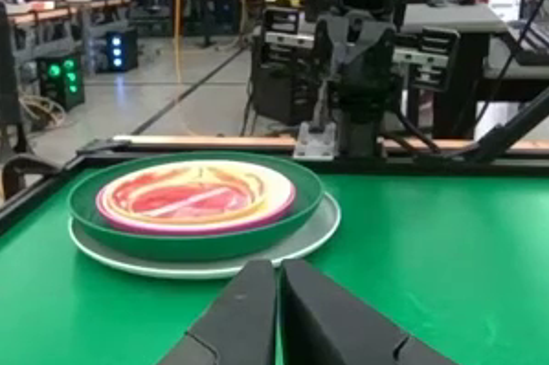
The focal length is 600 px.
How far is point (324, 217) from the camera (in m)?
0.576
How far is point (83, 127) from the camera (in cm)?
404.1
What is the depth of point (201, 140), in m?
0.873
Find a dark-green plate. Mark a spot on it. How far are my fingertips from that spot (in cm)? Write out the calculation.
Where the fingertips would meet: pixel (276, 297), depth ≈ 11.0 cm
Dark-green plate: pixel (156, 248), depth ≈ 49.8 cm
Forward = object depth - fingertip depth = 49.8 - 11.0 = 38.8 cm
Right of the fingertips ≈ -6.4 cm
Down from the fingertips ≈ 2.7 cm
Total distance = √(forward² + right² + down²) = √(38.8² + (-6.4)² + 2.7²) = 39.4 cm
